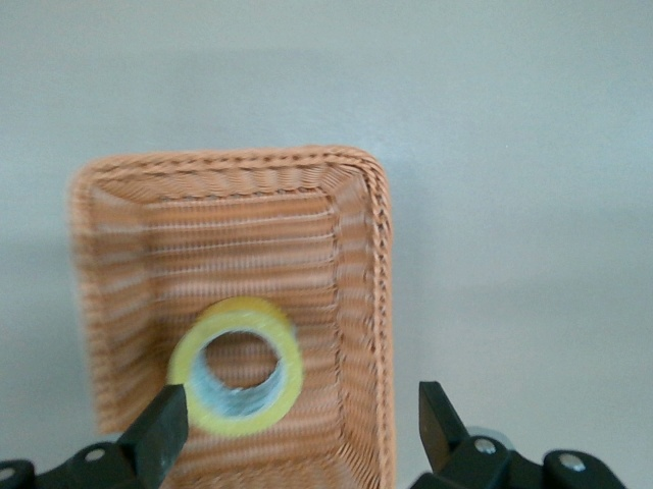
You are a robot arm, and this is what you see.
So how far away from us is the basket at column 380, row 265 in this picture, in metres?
0.33 m from the camera.
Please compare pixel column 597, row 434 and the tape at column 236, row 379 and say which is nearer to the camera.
Should be the tape at column 236, row 379.
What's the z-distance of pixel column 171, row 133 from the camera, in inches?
Close to 14 in.
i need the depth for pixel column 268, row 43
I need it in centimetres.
Close to 35 cm.
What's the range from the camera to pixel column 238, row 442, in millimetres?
390 mm from the camera.
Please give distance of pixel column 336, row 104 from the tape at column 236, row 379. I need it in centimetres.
Approximately 28 cm.
